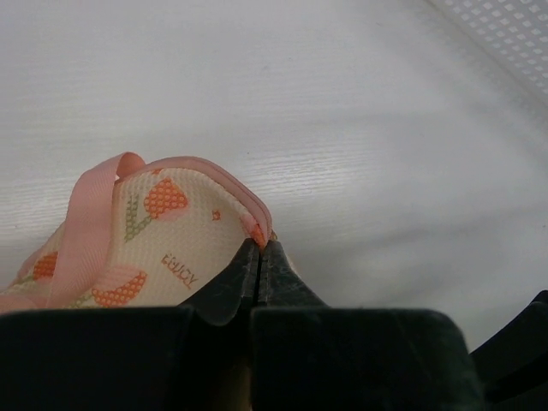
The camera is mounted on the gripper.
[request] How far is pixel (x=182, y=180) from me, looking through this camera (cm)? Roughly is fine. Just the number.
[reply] 18
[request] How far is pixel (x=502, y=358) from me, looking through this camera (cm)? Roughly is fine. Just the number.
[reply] 14
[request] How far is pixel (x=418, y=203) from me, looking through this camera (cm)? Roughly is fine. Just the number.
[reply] 30
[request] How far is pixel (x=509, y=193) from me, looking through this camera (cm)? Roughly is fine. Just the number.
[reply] 33
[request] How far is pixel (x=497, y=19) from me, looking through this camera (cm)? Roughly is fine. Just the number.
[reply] 30
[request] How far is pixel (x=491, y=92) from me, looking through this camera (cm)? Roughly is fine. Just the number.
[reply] 33
